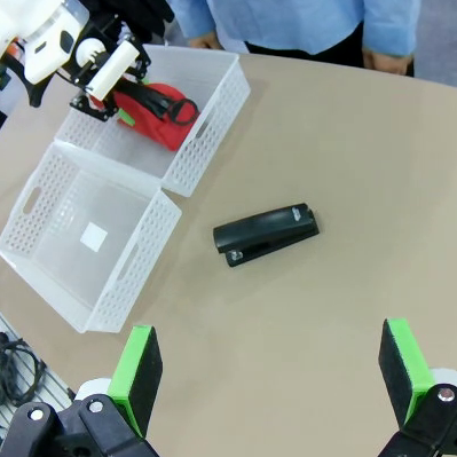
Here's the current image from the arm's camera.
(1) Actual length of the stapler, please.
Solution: I'd guess 11.5 centimeters.
